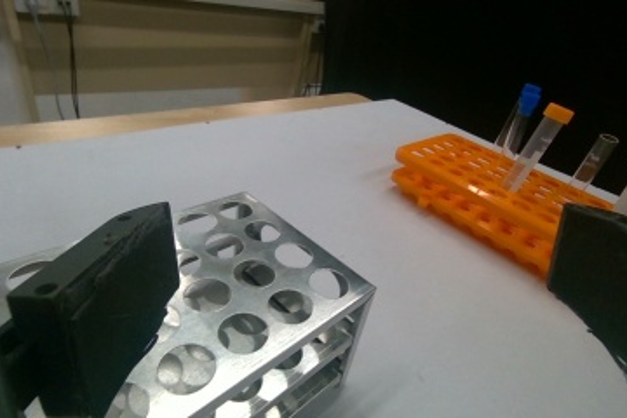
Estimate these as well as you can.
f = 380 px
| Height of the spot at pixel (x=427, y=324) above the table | 0.0cm |
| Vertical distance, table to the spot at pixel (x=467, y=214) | 2.1cm |
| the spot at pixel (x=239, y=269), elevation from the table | 7.4cm |
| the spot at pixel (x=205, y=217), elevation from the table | 7.1cm |
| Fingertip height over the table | 13.6cm |
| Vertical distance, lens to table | 19.6cm |
